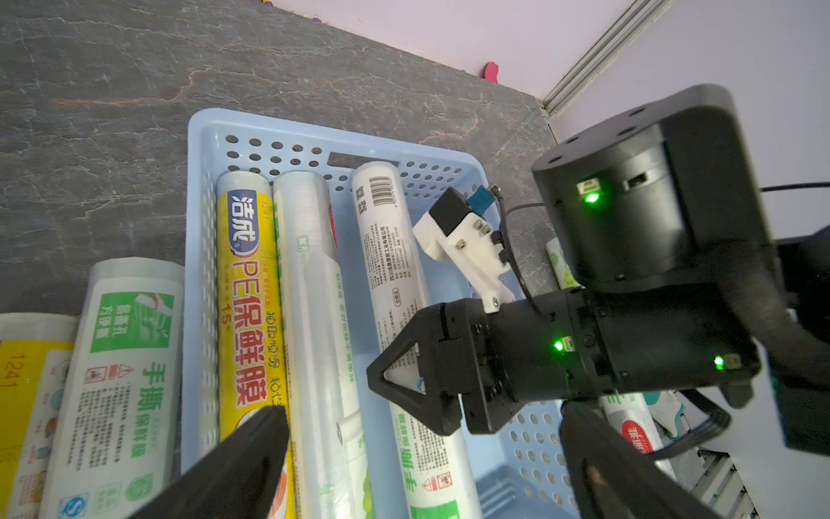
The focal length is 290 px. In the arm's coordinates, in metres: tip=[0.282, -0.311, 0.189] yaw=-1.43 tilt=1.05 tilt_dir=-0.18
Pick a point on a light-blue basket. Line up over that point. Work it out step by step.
Light-blue basket: pixel (517, 458)
Spot straight below the gripper: (325, 422)
Gap right in the image ≈ 0.191 m
Gap up in the image ≈ -0.029 m
Image right, in the arm's axes = (cos(yaw), sin(yaw)) = (cos(-1.43), sin(-1.43)) = (0.140, -0.990)
Image up, in the arm's axes = (-sin(yaw), cos(yaw)) = (0.990, 0.140)
Move = gap right · image right + gap up · image up = 0.191 · (0.140, -0.990) + (-0.029) · (0.990, 0.140) = (-0.002, -0.193) m
New position = tip + move = (0.282, -0.311) + (-0.002, -0.193) = (0.280, -0.504) m
Length of the move = √((-0.002)² + (-0.193)²) = 0.193 m
Already lined up (within 0.02 m)? 0.193 ≥ 0.02, so no
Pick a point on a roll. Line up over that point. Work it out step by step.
Roll: pixel (333, 480)
Spot straight below the gripper: (325, 422)
Gap right in the image ≈ 0.009 m
Gap up in the image ≈ -0.031 m
Image right, in the arm's axes = (cos(yaw), sin(yaw)) = (cos(-1.43), sin(-1.43)) = (0.140, -0.990)
Image up, in the arm's axes = (-sin(yaw), cos(yaw)) = (0.990, 0.140)
Move = gap right · image right + gap up · image up = 0.009 · (0.140, -0.990) + (-0.031) · (0.990, 0.140) = (-0.029, -0.013) m
New position = tip + move = (0.282, -0.311) + (-0.029, -0.013) = (0.253, -0.324) m
Length of the move = √((-0.029)² + (-0.013)²) = 0.032 m
Already lined up (within 0.02 m)? 0.032 ≥ 0.02, so no
